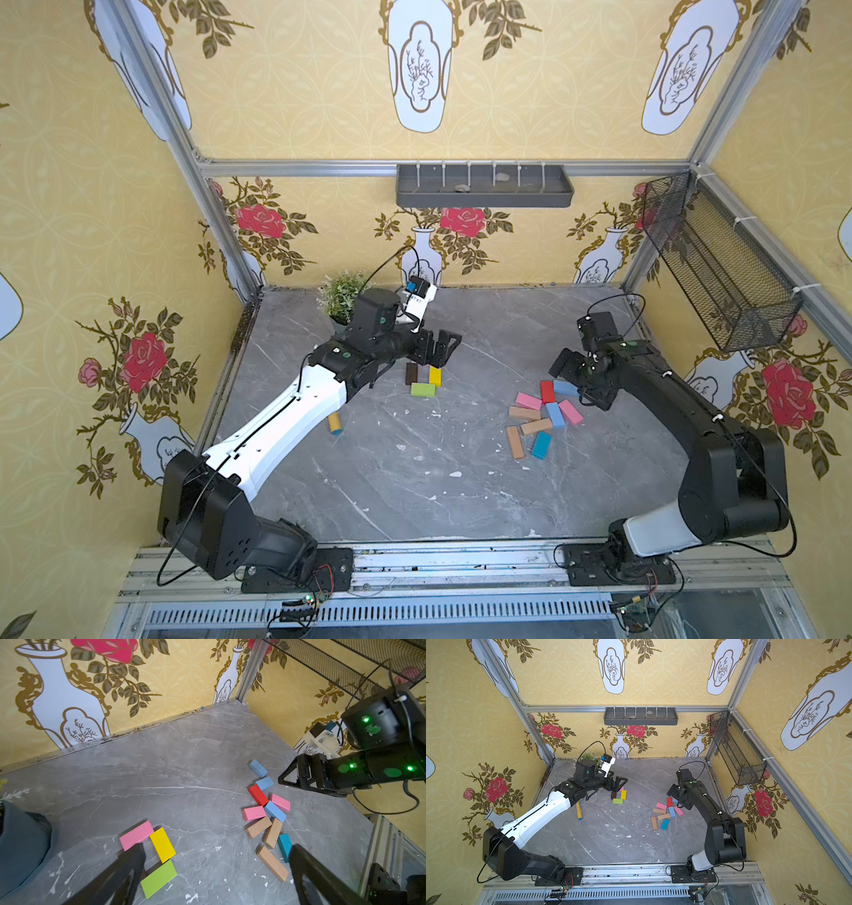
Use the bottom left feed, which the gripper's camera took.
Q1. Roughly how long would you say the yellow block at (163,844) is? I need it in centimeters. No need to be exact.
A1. Around 6 centimeters long.

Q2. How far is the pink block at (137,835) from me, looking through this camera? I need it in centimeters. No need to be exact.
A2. Maybe 31 centimeters.

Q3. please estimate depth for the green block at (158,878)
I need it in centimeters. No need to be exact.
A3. About 28 centimeters.

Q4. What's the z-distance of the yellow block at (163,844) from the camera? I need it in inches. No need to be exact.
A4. I'd estimate 12 inches.

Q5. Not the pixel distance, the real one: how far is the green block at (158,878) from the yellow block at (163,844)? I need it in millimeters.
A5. They're about 54 millimeters apart.

